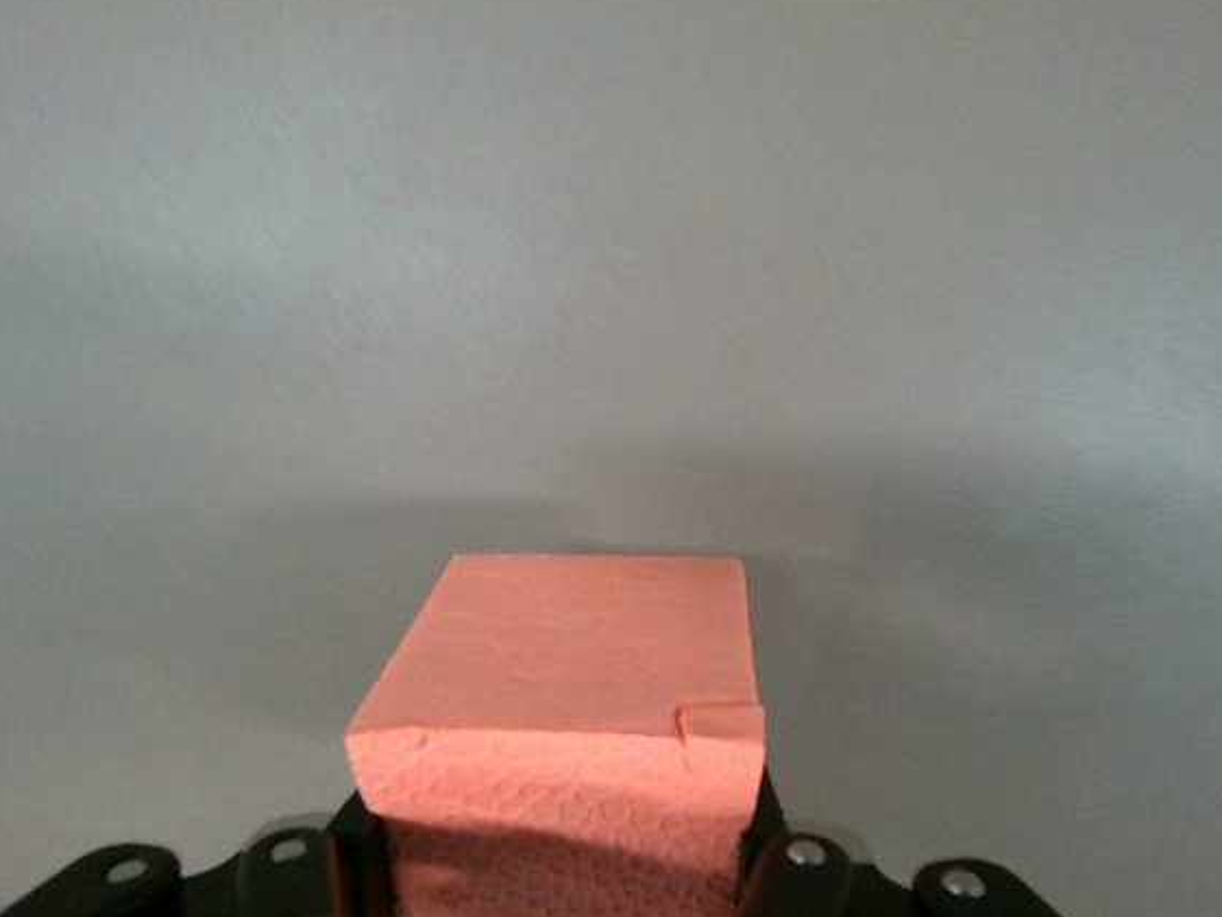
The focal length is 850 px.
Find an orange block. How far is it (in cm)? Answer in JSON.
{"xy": [558, 735], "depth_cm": 11.9}
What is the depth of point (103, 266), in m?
0.233
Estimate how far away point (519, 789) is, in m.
0.122
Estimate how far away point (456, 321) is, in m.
0.232
